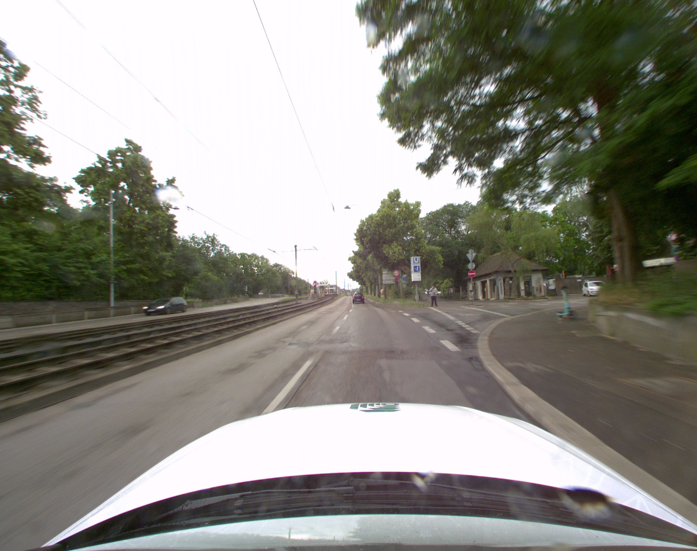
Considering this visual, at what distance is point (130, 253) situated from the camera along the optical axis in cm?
2937

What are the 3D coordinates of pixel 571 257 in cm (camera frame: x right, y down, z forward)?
(4509, -348, 5734)

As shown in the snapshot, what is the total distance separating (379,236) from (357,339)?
23.2m

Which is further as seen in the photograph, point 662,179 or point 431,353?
point 431,353

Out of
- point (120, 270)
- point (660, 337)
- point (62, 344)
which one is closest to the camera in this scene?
point (660, 337)

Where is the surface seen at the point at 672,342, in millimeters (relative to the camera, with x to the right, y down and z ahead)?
(5715, 1152, 4827)

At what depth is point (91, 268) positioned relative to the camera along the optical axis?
25603 mm

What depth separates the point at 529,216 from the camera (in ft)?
88.9

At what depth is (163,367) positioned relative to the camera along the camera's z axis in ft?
20.7

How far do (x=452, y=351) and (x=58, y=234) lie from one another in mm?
30580

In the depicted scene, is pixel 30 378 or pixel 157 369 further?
pixel 157 369

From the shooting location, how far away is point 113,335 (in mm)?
10112

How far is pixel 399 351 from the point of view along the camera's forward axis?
7122 millimetres

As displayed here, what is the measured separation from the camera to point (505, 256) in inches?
1186

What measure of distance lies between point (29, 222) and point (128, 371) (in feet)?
84.9

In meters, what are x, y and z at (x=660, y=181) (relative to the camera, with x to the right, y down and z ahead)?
(5.10, -1.52, 4.59)

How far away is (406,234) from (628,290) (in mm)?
23252

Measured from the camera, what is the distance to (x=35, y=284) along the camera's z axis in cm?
2150

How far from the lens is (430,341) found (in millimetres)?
8530

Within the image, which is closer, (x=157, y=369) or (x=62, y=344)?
(x=157, y=369)

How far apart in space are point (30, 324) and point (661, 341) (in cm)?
2791

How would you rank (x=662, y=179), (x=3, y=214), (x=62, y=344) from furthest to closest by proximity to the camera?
(x=3, y=214)
(x=62, y=344)
(x=662, y=179)

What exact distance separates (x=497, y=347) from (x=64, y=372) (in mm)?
8734
